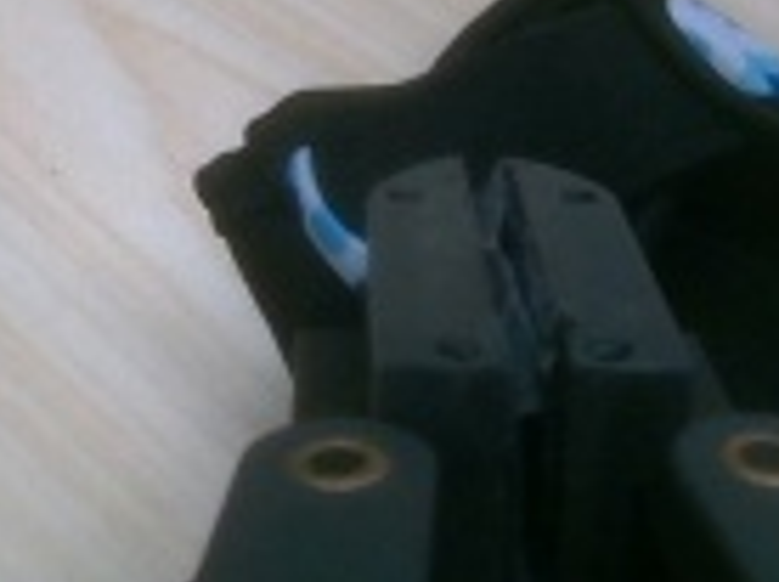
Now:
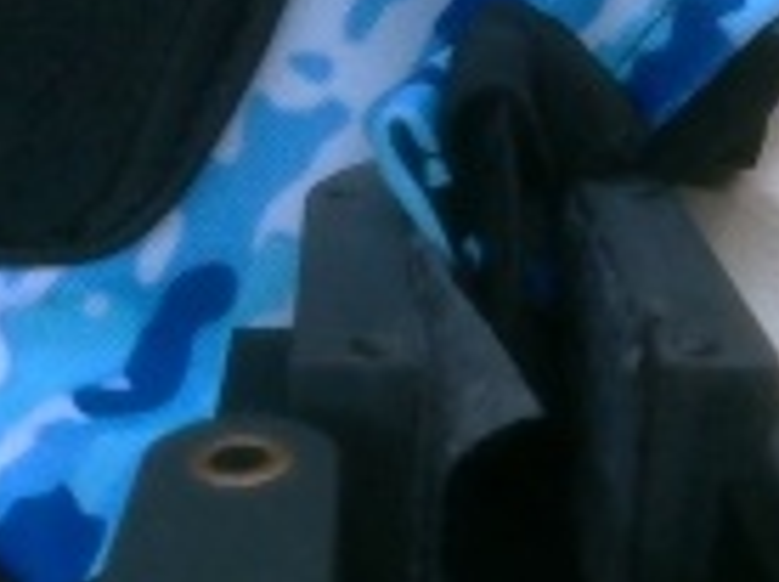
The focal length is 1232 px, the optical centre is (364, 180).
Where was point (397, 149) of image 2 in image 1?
moved
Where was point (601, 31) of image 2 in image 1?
moved
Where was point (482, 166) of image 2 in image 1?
moved
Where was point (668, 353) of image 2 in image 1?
on the gripper
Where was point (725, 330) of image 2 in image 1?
on the gripper
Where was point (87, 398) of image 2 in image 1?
out of view
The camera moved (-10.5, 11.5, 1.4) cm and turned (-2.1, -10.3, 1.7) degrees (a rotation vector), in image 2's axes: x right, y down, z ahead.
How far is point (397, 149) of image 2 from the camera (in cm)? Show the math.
Same point in image 1: it moved, so can't triangulate
Depth ≈ 9.5 cm
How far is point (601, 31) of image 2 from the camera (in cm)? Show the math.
Same point in image 1: it moved, so can't triangulate
Depth ≈ 9.5 cm
